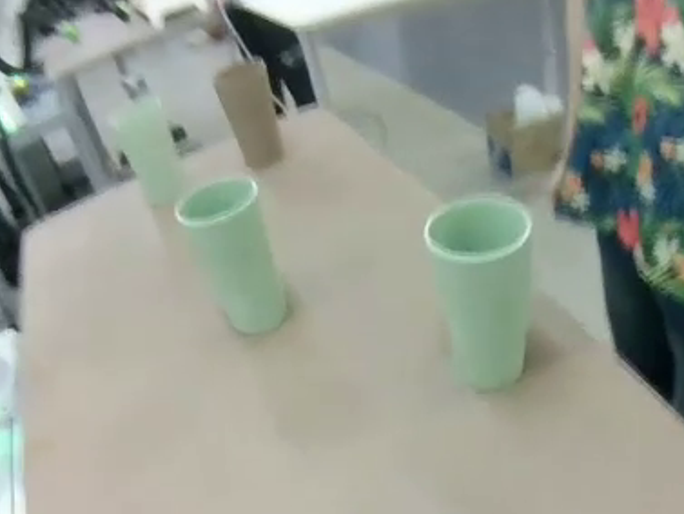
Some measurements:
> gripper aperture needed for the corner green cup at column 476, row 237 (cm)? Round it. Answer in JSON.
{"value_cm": 8}
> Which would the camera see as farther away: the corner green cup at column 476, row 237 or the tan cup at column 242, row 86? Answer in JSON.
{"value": "tan cup"}
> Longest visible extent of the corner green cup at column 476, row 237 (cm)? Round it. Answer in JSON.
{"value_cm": 18}
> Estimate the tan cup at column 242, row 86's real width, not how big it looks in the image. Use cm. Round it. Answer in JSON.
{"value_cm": 7}
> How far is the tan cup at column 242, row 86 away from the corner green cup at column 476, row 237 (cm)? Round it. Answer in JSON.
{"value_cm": 55}
